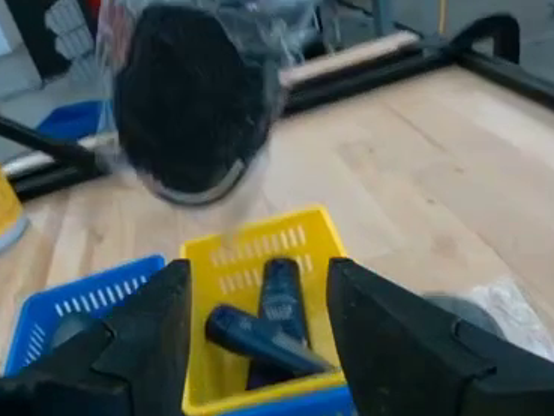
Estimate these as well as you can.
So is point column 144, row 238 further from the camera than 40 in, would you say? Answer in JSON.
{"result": false}
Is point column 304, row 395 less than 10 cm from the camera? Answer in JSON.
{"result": false}
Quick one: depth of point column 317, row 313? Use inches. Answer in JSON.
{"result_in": 14.1}
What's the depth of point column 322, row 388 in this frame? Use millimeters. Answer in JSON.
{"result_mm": 244}
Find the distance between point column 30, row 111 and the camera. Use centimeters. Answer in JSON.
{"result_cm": 329.3}
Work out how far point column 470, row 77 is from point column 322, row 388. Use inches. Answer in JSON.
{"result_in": 19.8}
